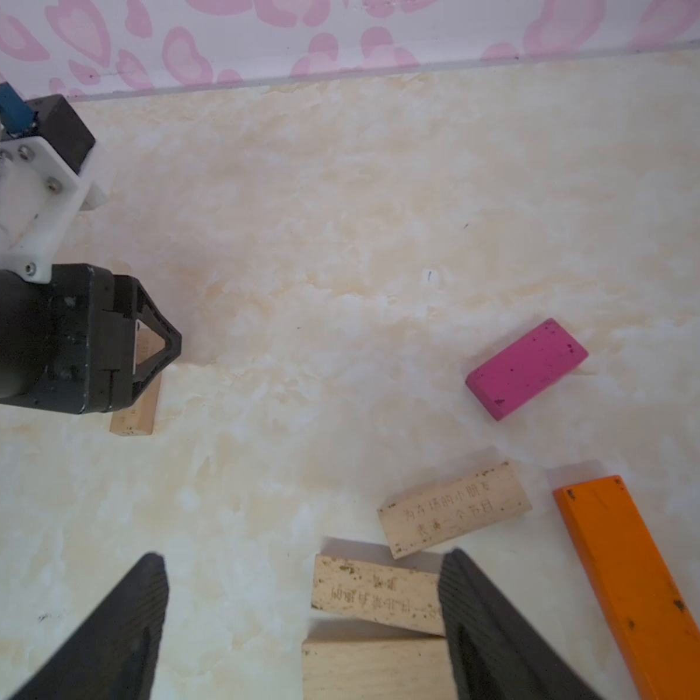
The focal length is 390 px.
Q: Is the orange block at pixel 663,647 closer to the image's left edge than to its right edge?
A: no
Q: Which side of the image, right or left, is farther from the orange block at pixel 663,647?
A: left
